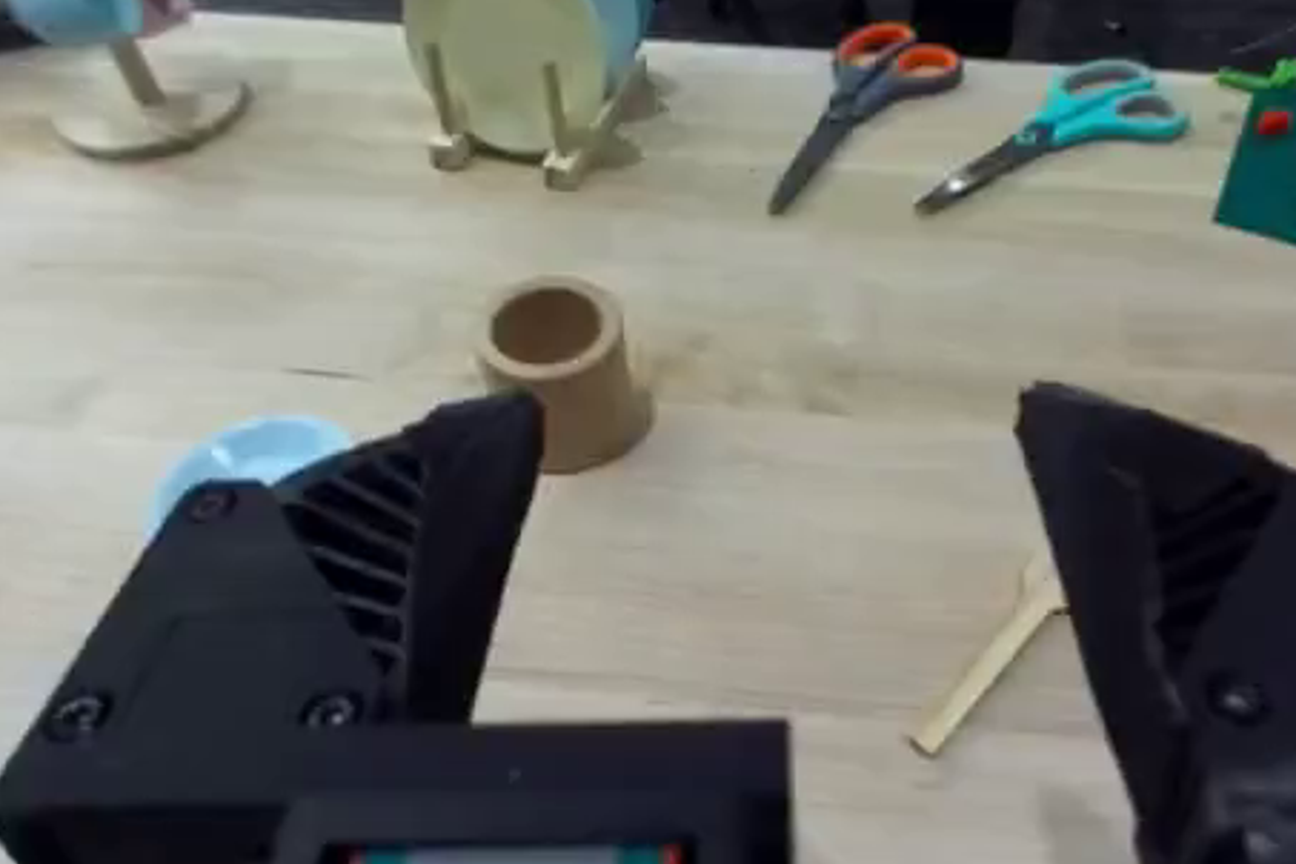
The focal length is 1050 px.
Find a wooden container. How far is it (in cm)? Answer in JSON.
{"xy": [556, 367], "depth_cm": 39.4}
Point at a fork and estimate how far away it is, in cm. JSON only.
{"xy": [991, 656], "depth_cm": 37.2}
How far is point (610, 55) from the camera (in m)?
0.57
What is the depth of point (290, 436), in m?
0.43
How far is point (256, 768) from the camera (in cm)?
10.2
